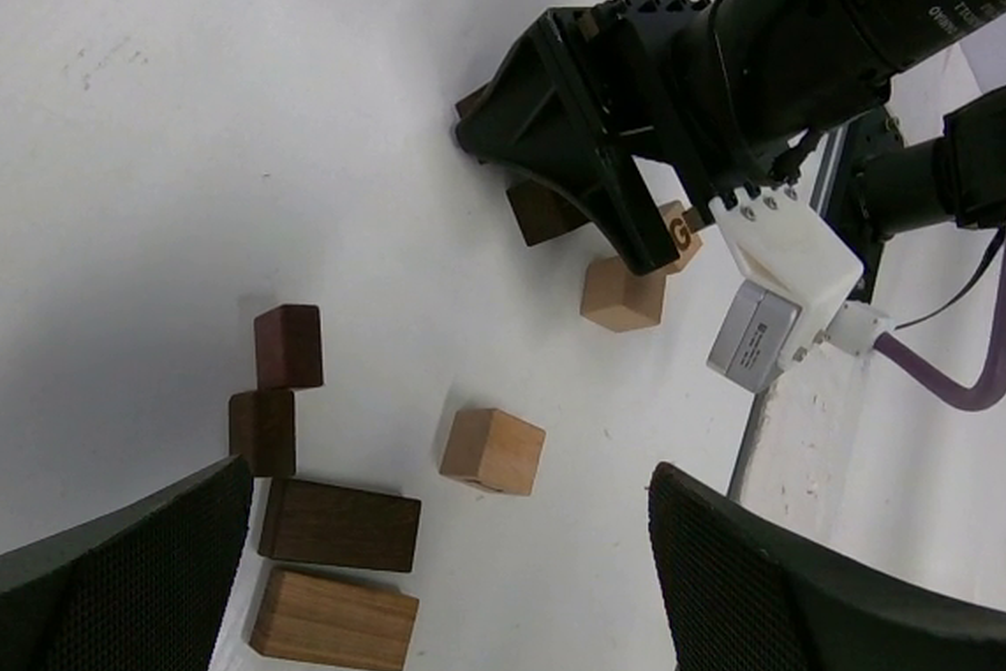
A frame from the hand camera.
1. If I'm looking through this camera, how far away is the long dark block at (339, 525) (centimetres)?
25.8 cm
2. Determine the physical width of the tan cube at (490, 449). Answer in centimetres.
4.1 cm
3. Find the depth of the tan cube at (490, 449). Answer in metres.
0.283 m
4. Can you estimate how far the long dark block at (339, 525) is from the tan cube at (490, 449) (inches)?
2.7 in
